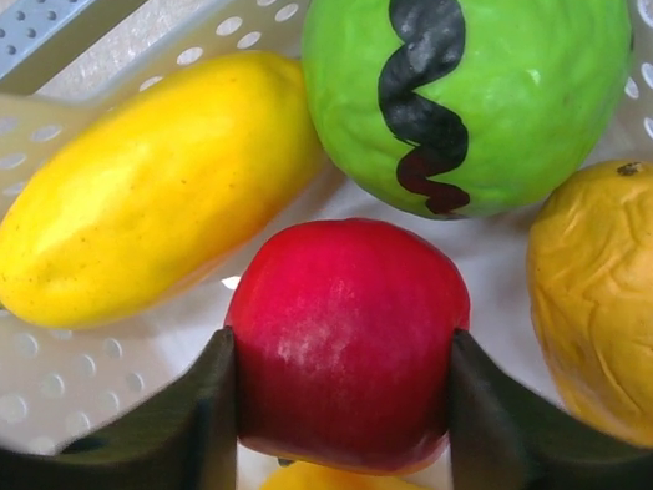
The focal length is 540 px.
Give the depth of the point at column 470, row 417 relative to the camera. Answer: 9.7 centimeters
farther from camera: the point at column 109, row 91 or the point at column 218, row 463? Answer: the point at column 109, row 91
Is the point at column 406, row 112 set back farther from the camera than the point at column 368, row 197? Answer: no
